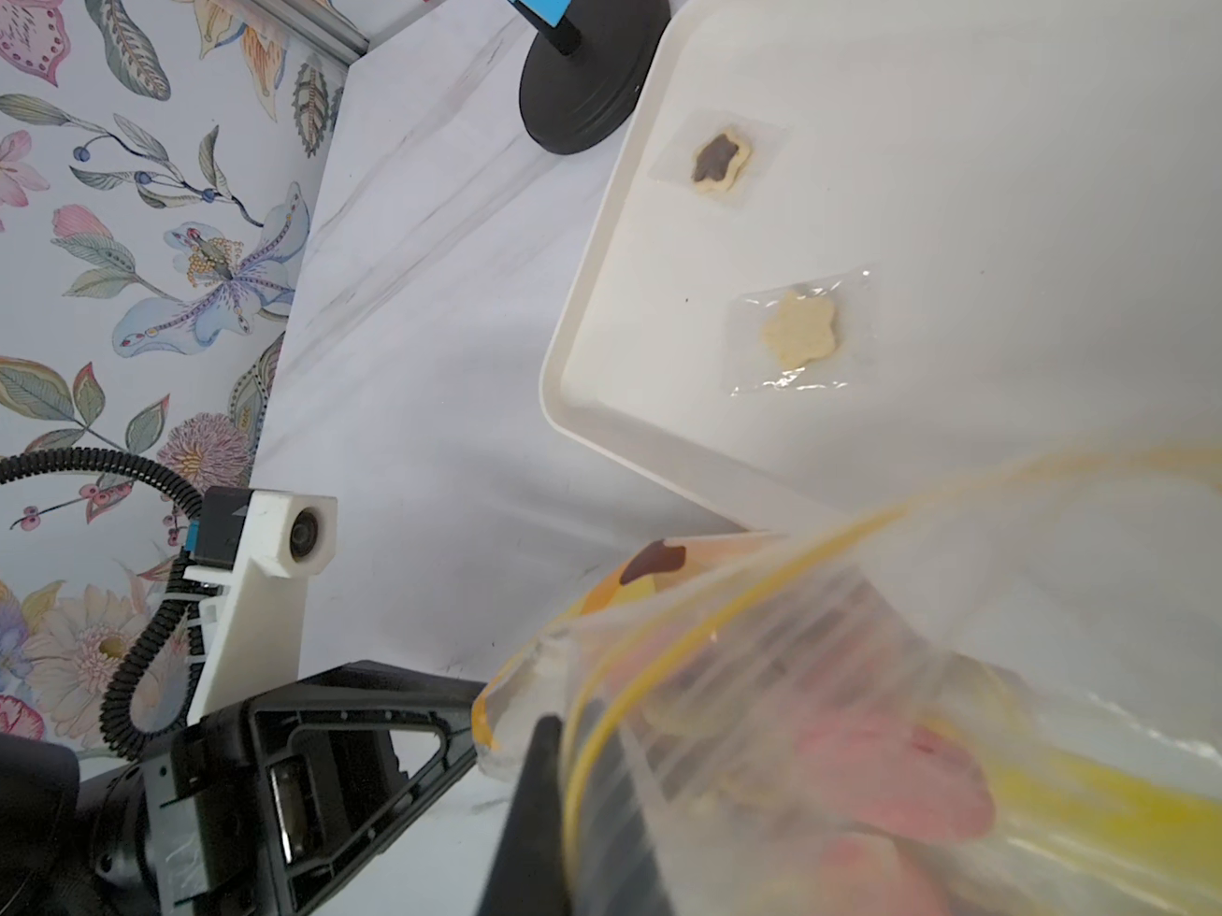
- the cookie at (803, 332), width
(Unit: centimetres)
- 3.0 cm
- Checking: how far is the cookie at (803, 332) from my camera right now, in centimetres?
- 26.0 cm
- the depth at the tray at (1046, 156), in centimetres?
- 21.5 cm
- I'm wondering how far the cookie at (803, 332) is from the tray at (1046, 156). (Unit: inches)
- 3.7 in
